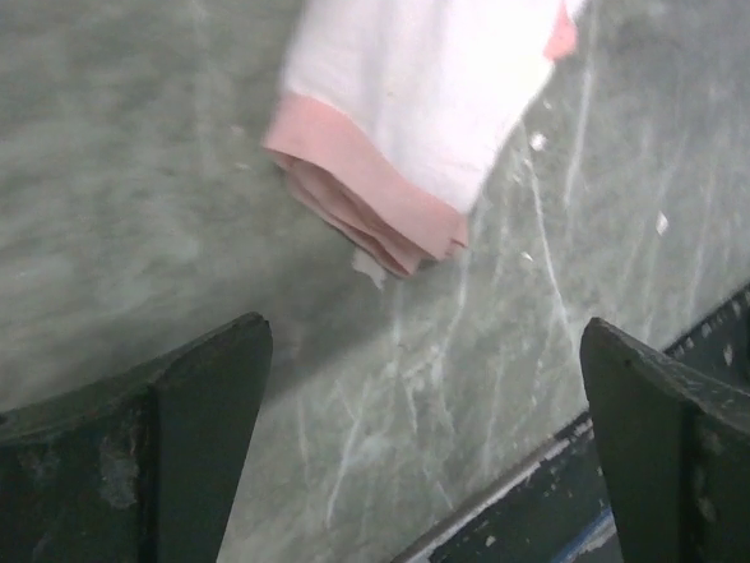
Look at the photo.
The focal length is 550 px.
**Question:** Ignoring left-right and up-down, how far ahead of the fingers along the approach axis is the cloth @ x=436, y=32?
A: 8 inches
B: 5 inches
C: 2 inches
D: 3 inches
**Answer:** D

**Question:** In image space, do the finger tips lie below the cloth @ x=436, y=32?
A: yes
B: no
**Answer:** A

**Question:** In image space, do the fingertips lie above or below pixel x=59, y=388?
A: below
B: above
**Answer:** B

